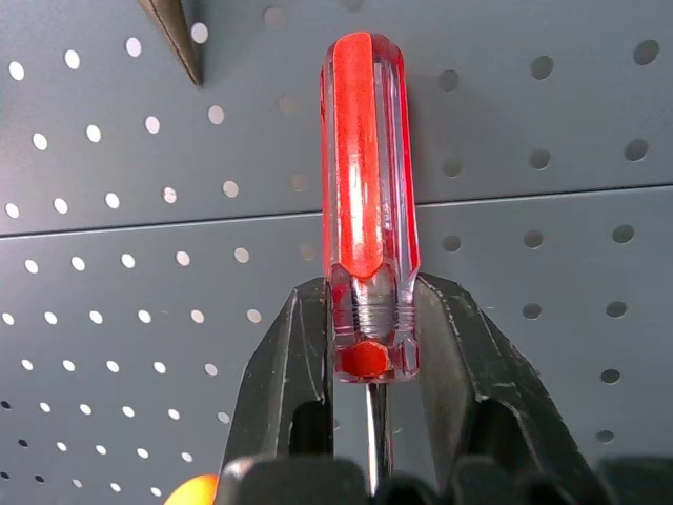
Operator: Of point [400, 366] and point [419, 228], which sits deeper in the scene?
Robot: point [419, 228]
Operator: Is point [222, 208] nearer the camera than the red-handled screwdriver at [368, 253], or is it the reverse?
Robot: the red-handled screwdriver at [368, 253]
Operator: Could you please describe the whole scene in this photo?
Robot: A screwdriver with a see-through and coloured handle is held upright between two dark gripper jaws. Behind it are grey panels with rows of round holes, meeting at a seam. A brownish pointed object shows at the top, and part of something orange-yellow is visible near the bottom.
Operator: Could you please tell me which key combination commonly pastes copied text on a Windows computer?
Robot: Ctrl + V.
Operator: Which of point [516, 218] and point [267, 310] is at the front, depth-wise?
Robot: point [516, 218]
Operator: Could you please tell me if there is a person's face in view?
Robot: No, there isn't.
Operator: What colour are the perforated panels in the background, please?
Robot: The perforated panels are grey.
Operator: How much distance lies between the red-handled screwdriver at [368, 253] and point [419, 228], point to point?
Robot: ~4 centimetres
